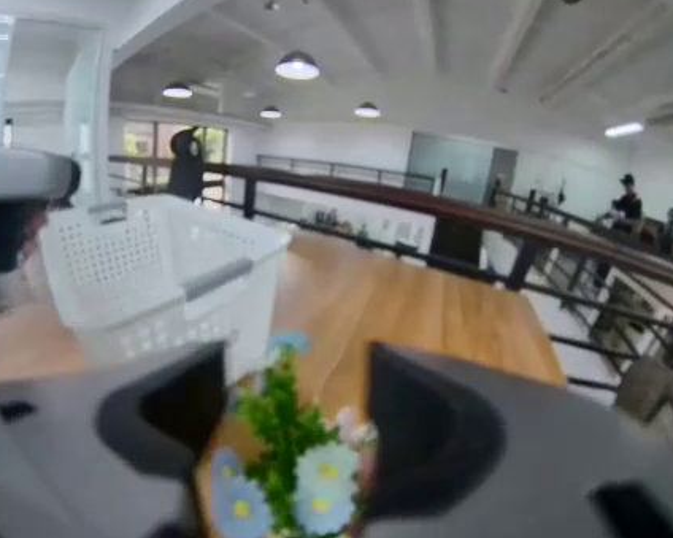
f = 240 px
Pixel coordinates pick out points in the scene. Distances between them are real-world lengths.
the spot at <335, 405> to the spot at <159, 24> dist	101.1 inches
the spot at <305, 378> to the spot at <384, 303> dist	11.6 inches
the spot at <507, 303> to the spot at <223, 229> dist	31.4 inches
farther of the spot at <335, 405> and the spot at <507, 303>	The spot at <507, 303>
